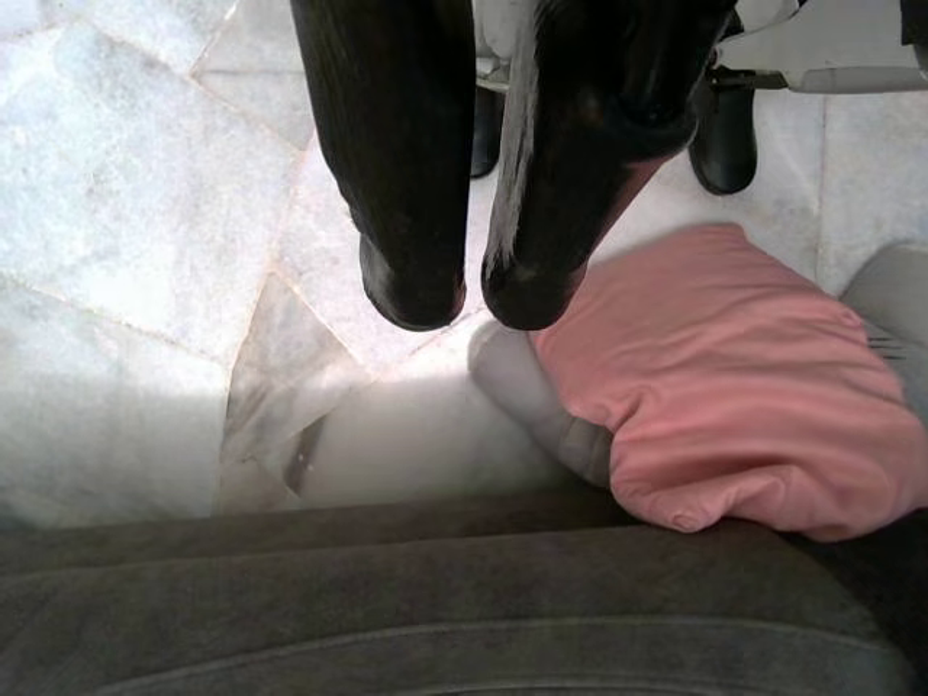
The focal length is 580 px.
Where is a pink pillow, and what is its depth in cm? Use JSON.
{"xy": [743, 392], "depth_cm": 44.4}
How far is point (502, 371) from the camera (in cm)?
61.4
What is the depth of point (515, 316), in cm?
9.3
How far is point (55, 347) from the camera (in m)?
0.65
